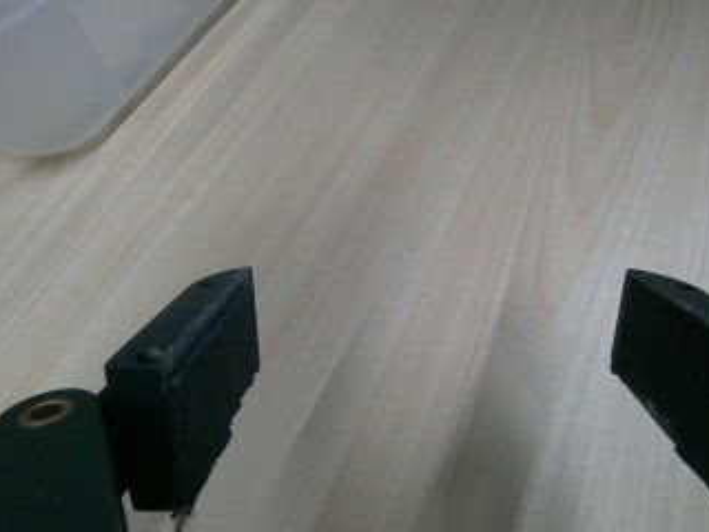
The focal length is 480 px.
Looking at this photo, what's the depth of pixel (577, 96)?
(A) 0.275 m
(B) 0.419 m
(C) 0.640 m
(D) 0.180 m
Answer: (D) 0.180 m
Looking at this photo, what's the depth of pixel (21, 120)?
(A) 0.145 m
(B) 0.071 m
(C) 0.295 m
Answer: (A) 0.145 m
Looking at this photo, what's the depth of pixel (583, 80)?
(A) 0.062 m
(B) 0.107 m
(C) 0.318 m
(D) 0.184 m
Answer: (D) 0.184 m
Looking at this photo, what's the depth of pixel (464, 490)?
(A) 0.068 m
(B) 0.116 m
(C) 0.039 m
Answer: (B) 0.116 m
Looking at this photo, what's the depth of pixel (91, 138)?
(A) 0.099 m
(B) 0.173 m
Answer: (B) 0.173 m
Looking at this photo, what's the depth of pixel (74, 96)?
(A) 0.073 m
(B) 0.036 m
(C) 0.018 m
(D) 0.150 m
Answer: (D) 0.150 m
